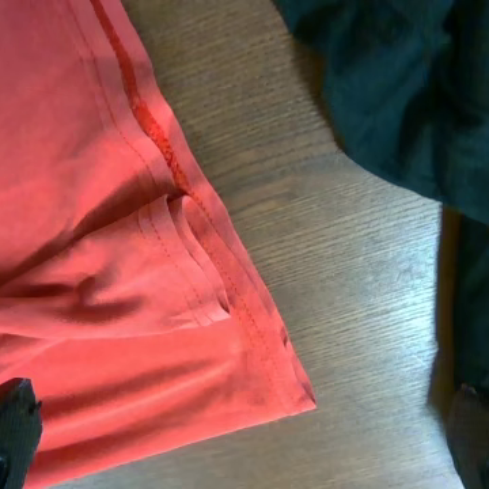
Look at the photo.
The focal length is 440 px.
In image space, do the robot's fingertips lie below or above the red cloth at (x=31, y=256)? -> Below.
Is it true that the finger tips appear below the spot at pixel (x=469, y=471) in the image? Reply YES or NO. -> NO.
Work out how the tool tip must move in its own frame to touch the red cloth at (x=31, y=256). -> 10.4 centimetres left, 2.3 centimetres down, 11.9 centimetres forward.
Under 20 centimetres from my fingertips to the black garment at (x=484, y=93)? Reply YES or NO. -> YES.
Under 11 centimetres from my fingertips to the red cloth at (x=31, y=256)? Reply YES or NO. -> NO.
